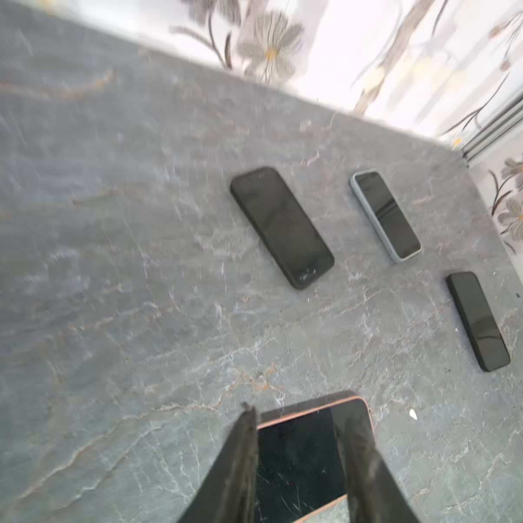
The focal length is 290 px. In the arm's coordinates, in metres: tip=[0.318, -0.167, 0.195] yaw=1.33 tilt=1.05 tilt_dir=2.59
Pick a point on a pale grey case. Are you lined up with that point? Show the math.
Pale grey case: at (385, 215)
Spot straight below the gripper: (188, 430)
Gap right in the picture ~ 0.249 m
Gap up in the picture ~ 0.279 m
Picture right, in the arm's axes = (cos(yaw), sin(yaw)) = (cos(1.33), sin(1.33)) = (0.238, 0.971)
Picture up, in the arm's axes = (-sin(yaw), cos(yaw)) = (-0.971, 0.238)
Move = gap right * picture right + gap up * picture up = 0.249 * (0.238, 0.971) + 0.279 * (-0.971, 0.238) = (-0.212, 0.308) m
Goal = tip + move = (0.318, -0.167) + (-0.212, 0.308) = (0.106, 0.141) m
Length of the move = sqrt((-0.212)**2 + 0.308**2) = 0.374 m
Lined up (within 0.02 m)? 0.374 >= 0.02, so no
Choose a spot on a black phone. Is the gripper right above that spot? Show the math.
Black phone: at (281, 227)
Spot straight below the gripper: (188, 430)
Gap right in the picture ~ 0.072 m
Gap up in the picture ~ 0.203 m
Picture right, in the arm's axes = (cos(yaw), sin(yaw)) = (cos(1.33), sin(1.33)) = (0.238, 0.971)
Picture up, in the arm's axes = (-sin(yaw), cos(yaw)) = (-0.971, 0.238)
Move = gap right * picture right + gap up * picture up = 0.072 * (0.238, 0.971) + 0.203 * (-0.971, 0.238) = (-0.180, 0.118) m
Goal = tip + move = (0.318, -0.167) + (-0.180, 0.118) = (0.138, -0.049) m
Length of the move = sqrt((-0.180)**2 + 0.118**2) = 0.215 m
Lined up (within 0.02 m)? 0.215 >= 0.02, so no
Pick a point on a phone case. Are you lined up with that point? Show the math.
Phone case: at (365, 408)
Spot straight below the gripper: (188, 430)
Gap right in the picture ~ 0.184 m
Gap up in the picture ~ 0.021 m
Picture right, in the arm's axes = (cos(yaw), sin(yaw)) = (cos(1.33), sin(1.33)) = (0.238, 0.971)
Picture up, in the arm's axes = (-sin(yaw), cos(yaw)) = (-0.971, 0.238)
Move = gap right * picture right + gap up * picture up = 0.184 * (0.238, 0.971) + 0.021 * (-0.971, 0.238) = (0.023, 0.184) m
Goal = tip + move = (0.318, -0.167) + (0.023, 0.184) = (0.341, 0.017) m
Length of the move = sqrt(0.023**2 + 0.184**2) = 0.185 m
Lined up (within 0.02 m)? 0.185 >= 0.02, so no
